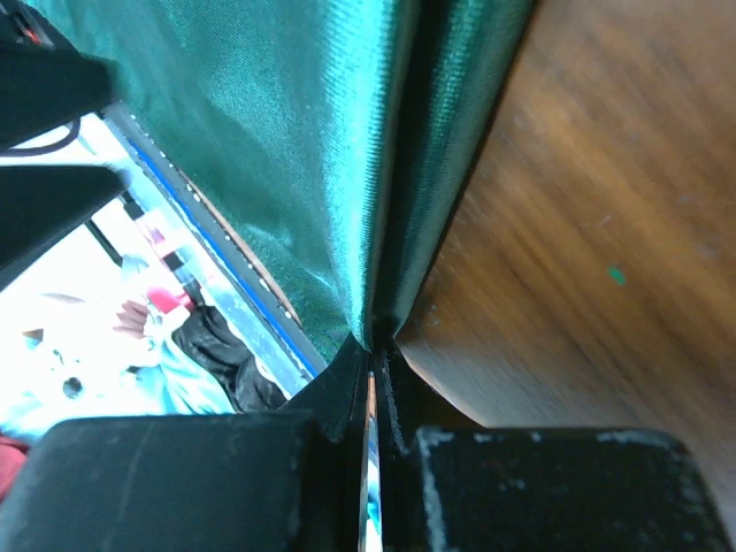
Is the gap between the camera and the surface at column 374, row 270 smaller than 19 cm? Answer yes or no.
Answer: yes
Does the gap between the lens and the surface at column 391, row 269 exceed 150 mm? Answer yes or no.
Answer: no
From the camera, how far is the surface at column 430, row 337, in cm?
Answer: 12.2 cm
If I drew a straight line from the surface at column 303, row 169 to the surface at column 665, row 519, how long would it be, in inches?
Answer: 3.8 in
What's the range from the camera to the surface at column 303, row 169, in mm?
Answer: 107 mm
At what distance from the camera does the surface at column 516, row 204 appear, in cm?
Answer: 6.5 cm
